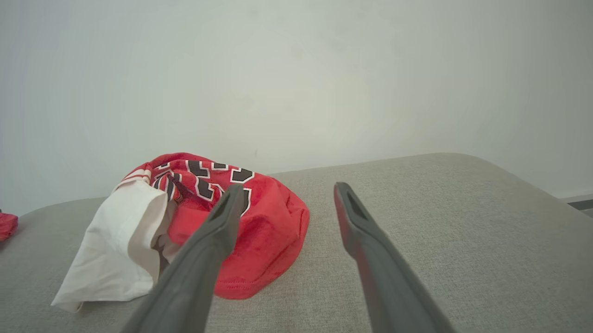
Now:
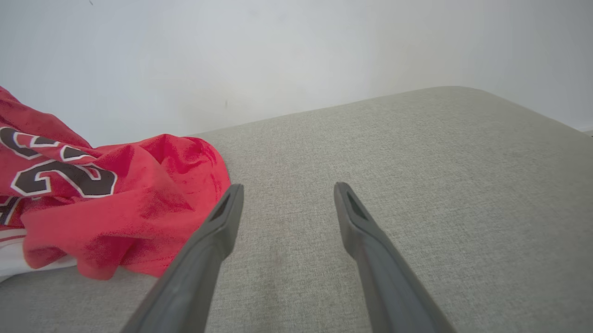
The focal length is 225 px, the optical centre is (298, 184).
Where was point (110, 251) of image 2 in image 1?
hidden
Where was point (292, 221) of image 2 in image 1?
[319, 264]
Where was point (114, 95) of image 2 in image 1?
[165, 141]
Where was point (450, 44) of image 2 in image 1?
[452, 115]
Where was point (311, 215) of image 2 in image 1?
[334, 260]
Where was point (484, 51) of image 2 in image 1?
[483, 122]
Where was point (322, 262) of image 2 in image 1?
[342, 298]
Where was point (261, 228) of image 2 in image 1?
[295, 267]
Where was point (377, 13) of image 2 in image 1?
[389, 91]
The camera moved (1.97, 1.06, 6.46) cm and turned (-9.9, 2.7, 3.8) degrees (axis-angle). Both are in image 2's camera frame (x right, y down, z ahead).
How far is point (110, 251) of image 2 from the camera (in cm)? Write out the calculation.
Match in image 1: hidden, so can't triangulate
Depth by eye ≈ 15.0 cm
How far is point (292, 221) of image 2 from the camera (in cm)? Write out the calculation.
Match in image 1: (319, 264)
Lens distortion: small
Without the rotation = (319, 264) rotated by (9.9, -2.7, -3.8) degrees = (311, 221)
Shift in x = 311 − 292 = 19 px
Pixels from centre = 311 − 298 = 13 px
Depth = (focal length × move right − pixels from centre × move ahead) ÷ shift = (225 × 1.97 − 13 × 6.46) ÷ 19 = (443.25 − 83.98) ÷ 19 = 359.27 ÷ 19 = 18.9 cm
